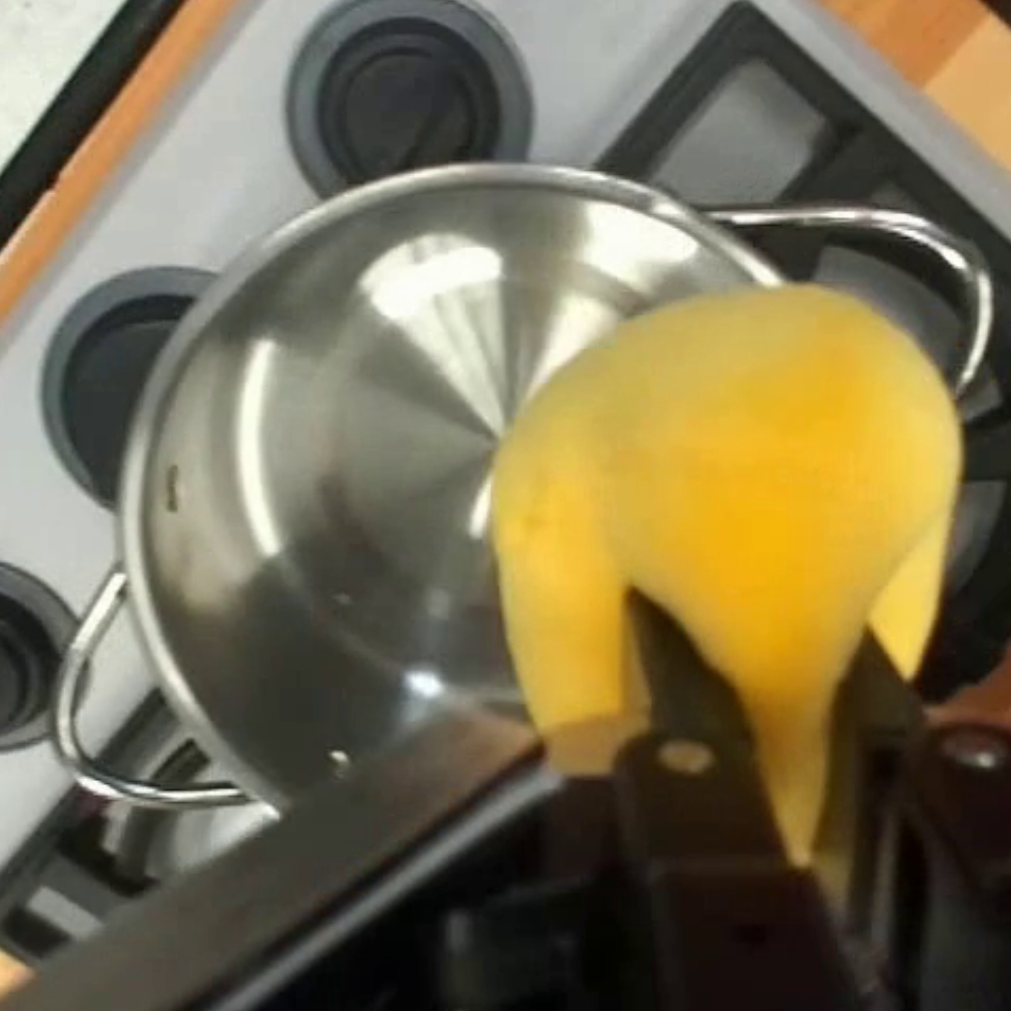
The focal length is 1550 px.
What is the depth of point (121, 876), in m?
0.367
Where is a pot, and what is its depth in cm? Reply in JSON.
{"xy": [360, 352], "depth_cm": 27.8}
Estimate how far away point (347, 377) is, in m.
0.280
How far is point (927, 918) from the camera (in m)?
0.102
